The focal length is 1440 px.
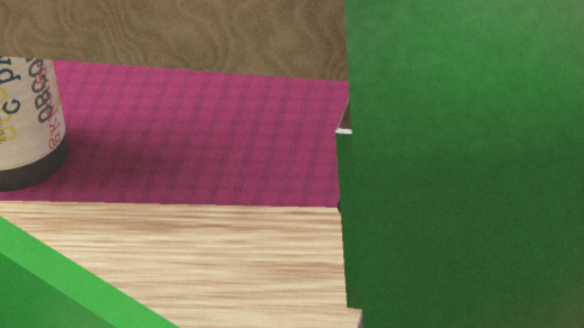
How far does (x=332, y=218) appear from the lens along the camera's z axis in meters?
0.75

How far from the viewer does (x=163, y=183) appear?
78.5 centimetres

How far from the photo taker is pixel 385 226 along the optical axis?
46.1 cm

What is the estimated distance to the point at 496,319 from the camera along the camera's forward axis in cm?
47.3

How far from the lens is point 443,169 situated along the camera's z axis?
442mm

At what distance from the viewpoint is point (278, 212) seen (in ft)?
2.48

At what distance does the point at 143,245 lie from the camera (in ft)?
2.44

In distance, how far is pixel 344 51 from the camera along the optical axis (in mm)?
457

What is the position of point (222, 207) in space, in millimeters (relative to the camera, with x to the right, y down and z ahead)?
(-37, 23, 763)

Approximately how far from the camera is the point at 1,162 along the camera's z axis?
777mm
